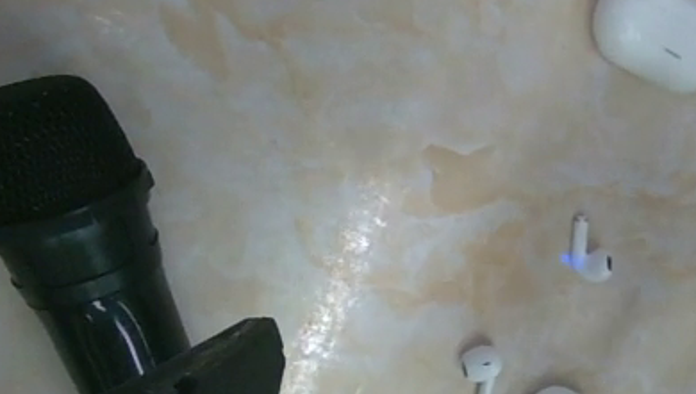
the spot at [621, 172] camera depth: 341mm
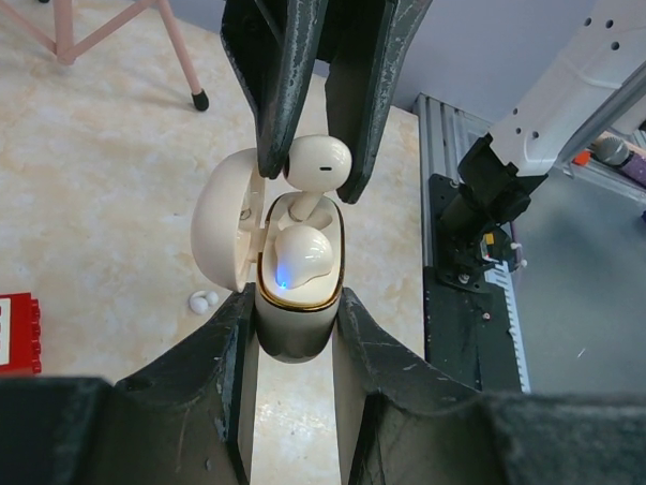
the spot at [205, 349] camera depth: 94mm
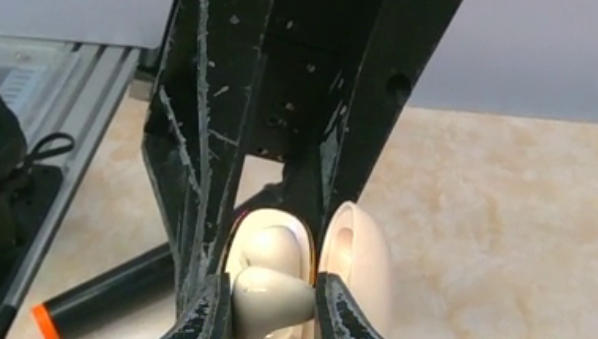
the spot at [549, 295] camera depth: 545mm
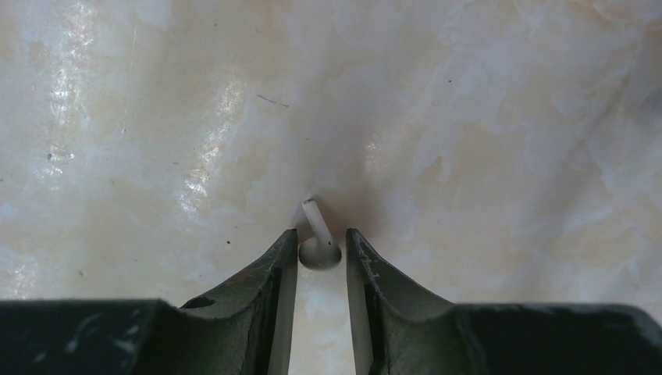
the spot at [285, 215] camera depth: 149mm
